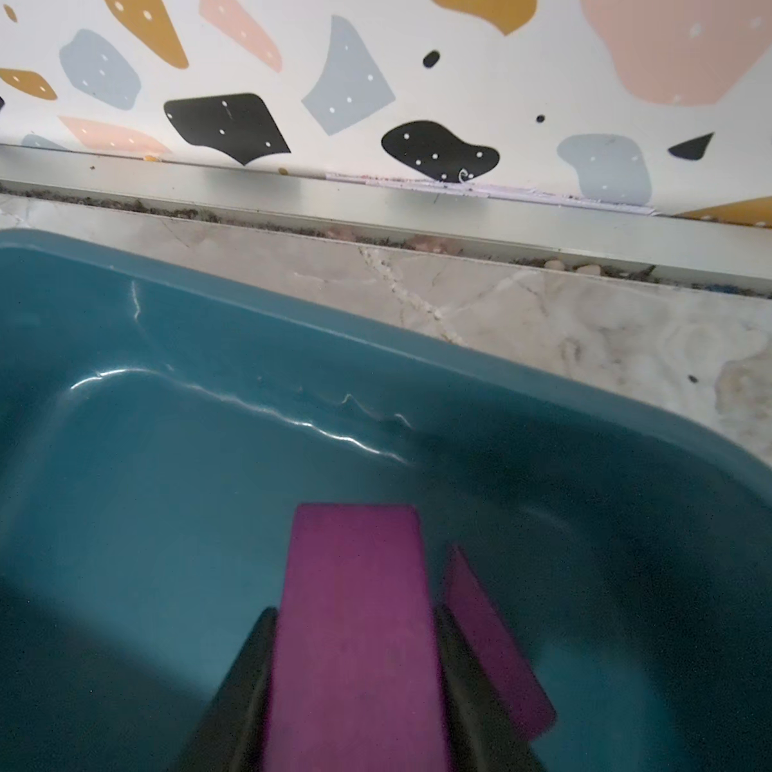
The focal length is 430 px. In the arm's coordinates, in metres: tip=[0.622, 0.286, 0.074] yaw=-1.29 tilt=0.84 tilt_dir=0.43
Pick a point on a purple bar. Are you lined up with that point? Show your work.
Purple bar: at (349, 634)
Going straight down, the gripper lands at: (358, 629)
Offset right in the image ≈ 0.001 m
Offset up in the image ≈ 0.002 m
Image right, in the arm's axes = (cos(yaw), sin(yaw)) = (cos(-1.29), sin(-1.29)) = (0.277, -0.961)
Image up, in the arm's axes = (-sin(yaw), cos(yaw)) = (0.961, 0.277)
Move = offset right · image right + offset up · image up = 0.001 · (0.277, -0.961) + 0.002 · (0.961, 0.277) = (0.002, 0.000) m
Goal = tip + move = (0.622, 0.286) + (0.002, 0.000) = (0.624, 0.286) m
Distance to move = √(0.002² + 0.000²) = 0.002 m
Lined up (within 0.02 m)? 0.002 < 0.02, so yes
